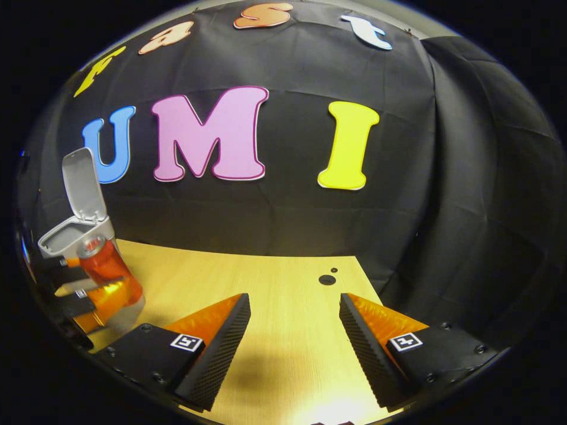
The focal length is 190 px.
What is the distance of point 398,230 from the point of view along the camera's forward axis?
0.64 m

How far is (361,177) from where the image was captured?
531 mm

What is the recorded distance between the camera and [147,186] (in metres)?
0.49

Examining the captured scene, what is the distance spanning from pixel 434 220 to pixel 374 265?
0.34 meters

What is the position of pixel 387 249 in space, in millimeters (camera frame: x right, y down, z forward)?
(435, 175, 682)

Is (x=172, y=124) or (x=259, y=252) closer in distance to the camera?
(x=172, y=124)

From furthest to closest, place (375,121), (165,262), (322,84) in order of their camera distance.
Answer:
(165,262) > (375,121) > (322,84)

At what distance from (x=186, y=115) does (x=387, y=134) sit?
0.59 m

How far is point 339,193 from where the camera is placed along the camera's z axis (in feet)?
1.81

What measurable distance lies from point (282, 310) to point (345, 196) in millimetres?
414

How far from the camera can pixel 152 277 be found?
1.508 feet

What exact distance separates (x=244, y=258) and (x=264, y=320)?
0.29m

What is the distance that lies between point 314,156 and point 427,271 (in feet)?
2.12

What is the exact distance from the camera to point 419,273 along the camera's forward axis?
1.892ft

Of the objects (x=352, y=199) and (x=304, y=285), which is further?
(x=352, y=199)

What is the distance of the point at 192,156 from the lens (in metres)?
0.46

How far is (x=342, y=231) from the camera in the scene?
619 mm

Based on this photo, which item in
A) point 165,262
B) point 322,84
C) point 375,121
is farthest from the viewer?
point 165,262

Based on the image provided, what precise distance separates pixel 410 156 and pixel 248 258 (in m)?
0.70

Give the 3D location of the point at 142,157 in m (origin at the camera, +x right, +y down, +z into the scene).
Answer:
(-0.439, -0.199, 0.438)

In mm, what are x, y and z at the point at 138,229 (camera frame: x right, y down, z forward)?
(-572, 71, 573)

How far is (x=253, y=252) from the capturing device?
64.7 cm

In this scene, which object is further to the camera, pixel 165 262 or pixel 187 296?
pixel 165 262
